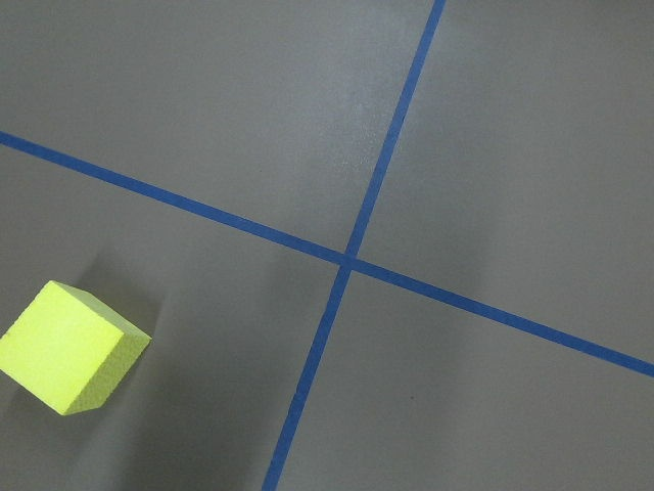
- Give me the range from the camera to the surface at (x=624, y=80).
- 440 millimetres
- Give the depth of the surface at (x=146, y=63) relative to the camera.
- 409 millimetres
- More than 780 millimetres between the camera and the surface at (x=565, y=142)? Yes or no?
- no
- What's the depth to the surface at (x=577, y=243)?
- 399 millimetres
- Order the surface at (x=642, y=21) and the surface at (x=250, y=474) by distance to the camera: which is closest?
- the surface at (x=250, y=474)
